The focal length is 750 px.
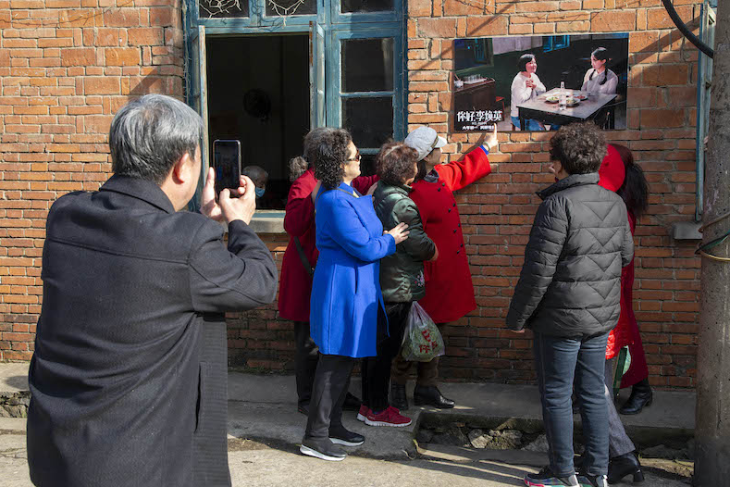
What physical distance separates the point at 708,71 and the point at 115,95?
462cm

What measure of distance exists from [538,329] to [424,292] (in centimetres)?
119

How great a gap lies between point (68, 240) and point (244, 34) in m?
4.72

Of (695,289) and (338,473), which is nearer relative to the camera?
(338,473)

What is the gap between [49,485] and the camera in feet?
6.41

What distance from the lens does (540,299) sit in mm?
3896

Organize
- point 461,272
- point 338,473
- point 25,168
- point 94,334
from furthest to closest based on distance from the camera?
point 25,168
point 461,272
point 338,473
point 94,334

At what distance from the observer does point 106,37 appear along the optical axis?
6.18 meters

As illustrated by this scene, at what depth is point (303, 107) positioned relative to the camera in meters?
12.8

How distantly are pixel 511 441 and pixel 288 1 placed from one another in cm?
387

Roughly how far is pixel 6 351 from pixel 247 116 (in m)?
6.92

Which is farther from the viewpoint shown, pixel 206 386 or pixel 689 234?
pixel 689 234

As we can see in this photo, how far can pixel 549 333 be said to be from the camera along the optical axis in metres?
3.93

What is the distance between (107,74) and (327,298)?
10.2 feet

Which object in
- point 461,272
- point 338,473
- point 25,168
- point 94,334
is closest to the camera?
point 94,334

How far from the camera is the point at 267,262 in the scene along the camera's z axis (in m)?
2.14

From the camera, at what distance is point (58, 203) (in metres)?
2.05

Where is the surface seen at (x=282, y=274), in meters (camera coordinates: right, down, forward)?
(-0.59, 0.22, 5.35)

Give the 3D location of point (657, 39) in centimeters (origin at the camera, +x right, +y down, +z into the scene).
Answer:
(211, -147, 544)

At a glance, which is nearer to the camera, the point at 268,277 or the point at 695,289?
the point at 268,277

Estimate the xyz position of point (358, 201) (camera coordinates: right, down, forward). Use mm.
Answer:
(-38, -245, 4376)

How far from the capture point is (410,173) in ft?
15.8

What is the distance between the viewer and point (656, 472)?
4.49m
